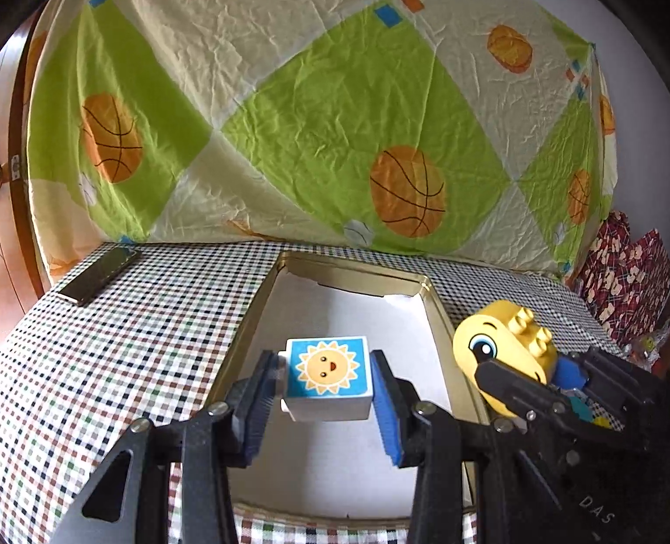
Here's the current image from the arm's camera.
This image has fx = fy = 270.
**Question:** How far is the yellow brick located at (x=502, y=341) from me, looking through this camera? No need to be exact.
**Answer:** 11 cm

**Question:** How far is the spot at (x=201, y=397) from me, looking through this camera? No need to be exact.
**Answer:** 18 cm

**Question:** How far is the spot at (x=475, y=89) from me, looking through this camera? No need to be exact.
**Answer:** 34 cm

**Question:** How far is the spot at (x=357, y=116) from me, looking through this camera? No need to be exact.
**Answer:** 35 cm

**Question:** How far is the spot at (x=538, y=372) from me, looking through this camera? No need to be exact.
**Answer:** 9 cm

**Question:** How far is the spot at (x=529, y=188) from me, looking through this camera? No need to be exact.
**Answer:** 45 cm

